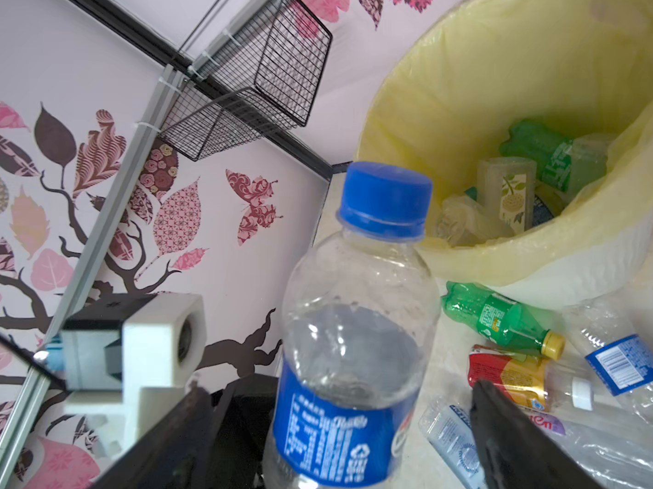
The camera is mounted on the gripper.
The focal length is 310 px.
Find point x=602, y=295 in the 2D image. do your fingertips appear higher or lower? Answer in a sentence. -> In the 2D image, the fingertips appear lower than point x=602, y=295.
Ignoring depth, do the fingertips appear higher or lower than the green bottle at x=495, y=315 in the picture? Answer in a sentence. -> The fingertips are lower in the picture.
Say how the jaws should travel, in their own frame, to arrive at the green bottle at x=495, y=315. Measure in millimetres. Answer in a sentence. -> In the tool frame, the offset from the fingertips to the green bottle at x=495, y=315 is 214 millimetres to the right, 205 millimetres down and 256 millimetres forward.
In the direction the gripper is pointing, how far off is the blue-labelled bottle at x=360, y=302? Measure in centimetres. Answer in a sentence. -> The along-axis distance from the fingertips to the blue-labelled bottle at x=360, y=302 works out to 2.0 centimetres.
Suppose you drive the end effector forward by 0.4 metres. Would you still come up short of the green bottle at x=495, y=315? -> No.
